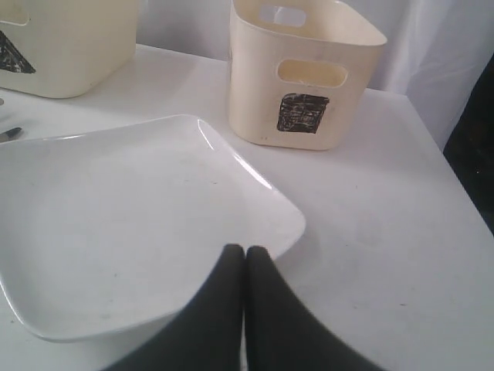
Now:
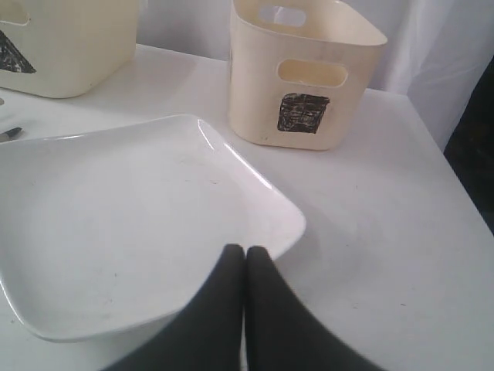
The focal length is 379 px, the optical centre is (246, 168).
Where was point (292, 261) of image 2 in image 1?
[291, 261]
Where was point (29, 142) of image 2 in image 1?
[29, 142]
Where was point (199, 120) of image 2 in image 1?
[199, 121]
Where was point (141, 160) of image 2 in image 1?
[141, 160]
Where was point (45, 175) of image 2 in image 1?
[45, 176]
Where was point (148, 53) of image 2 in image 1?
[148, 53]
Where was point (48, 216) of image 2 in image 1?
[48, 216]
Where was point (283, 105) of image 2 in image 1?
[283, 105]
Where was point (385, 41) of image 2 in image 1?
[385, 41]
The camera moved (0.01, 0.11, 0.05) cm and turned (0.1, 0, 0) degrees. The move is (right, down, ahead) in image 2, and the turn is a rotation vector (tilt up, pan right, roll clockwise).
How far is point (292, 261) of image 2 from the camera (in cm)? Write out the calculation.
Same point in image 1: (291, 261)
Lens distortion: small
Corrected for the turn = (291, 261) rotated by (-0.1, 0, 0) degrees = (291, 262)
Parallax in x = 291 − 292 = -1 px, too small to triangulate
Estimated depth ≈ 34.4 cm
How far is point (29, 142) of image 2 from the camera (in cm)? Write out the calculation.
Same point in image 1: (29, 142)
Lens distortion: small
Corrected for the turn = (29, 142) rotated by (-0.1, 0, 0) degrees = (29, 143)
Parallax in y = 143 − 142 = 1 px, too small to triangulate
Estimated depth ≈ 39.2 cm
